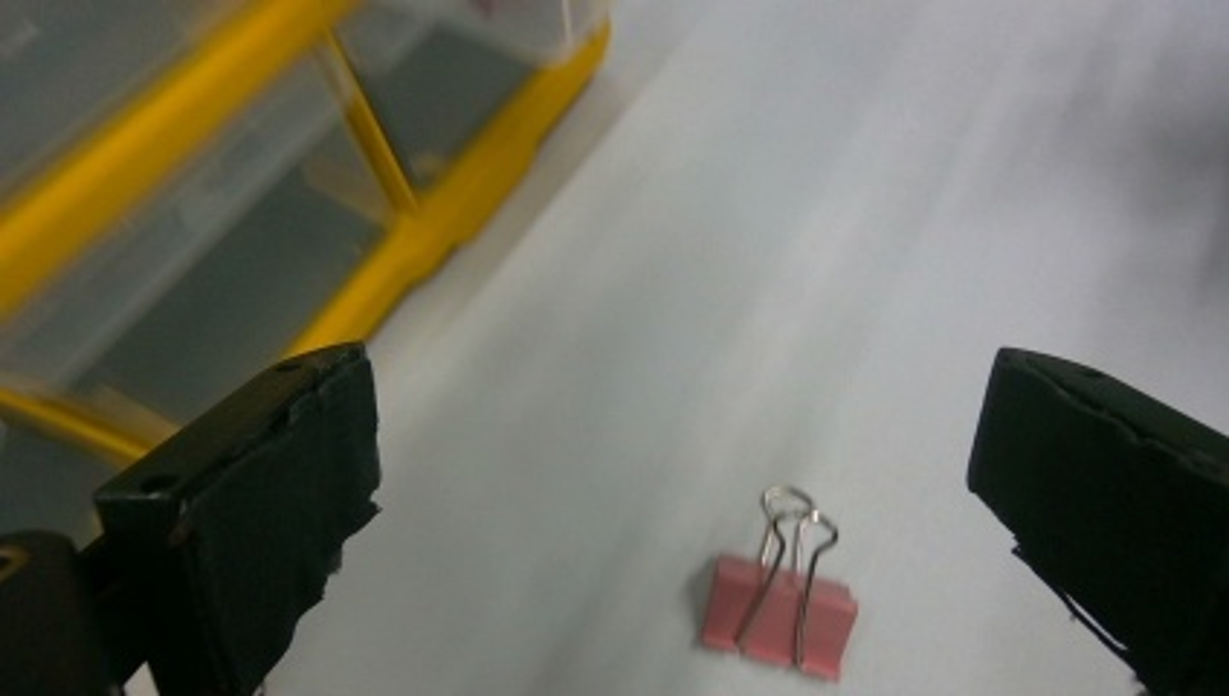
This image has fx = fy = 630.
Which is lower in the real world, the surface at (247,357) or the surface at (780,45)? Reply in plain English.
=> The one that's lower is the surface at (780,45).
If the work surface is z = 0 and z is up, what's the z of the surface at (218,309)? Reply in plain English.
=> Measured up from the work surface, the surface at (218,309) is at 6.0 cm.
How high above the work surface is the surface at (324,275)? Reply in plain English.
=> Measured up from the work surface, the surface at (324,275) is at 3.6 cm.
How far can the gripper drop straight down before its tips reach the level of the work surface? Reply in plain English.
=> To bring its tips level with the work surface, the hand must descend 11.5 cm.
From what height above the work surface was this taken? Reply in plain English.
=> The camera is 22.0 cm above the work surface.
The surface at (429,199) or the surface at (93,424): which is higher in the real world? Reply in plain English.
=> The one that's higher is the surface at (93,424).
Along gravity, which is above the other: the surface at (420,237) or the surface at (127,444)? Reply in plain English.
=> Of the surface at (420,237) and the surface at (127,444), the surface at (127,444) is higher.
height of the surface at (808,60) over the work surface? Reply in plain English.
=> Measured up from the work surface, the surface at (808,60) is at 0.0 cm.
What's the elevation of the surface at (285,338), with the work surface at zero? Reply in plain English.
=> The surface at (285,338) is 2.9 cm above the work surface.
